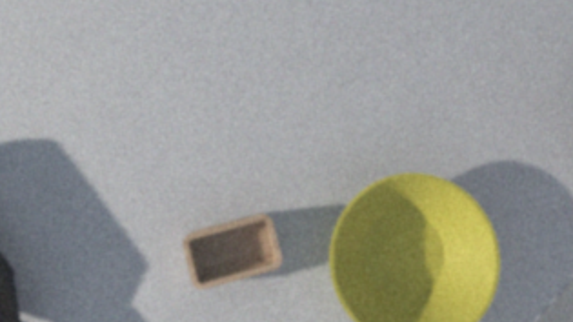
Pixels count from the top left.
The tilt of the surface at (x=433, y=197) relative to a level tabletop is 52°.
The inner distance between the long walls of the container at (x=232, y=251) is 3.3 centimetres.
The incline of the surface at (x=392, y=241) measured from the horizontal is 0°.
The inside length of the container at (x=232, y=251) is 6.1 centimetres.
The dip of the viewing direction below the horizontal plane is 85°.
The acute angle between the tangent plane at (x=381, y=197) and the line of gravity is 38°.
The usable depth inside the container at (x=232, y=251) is 2.6 centimetres.
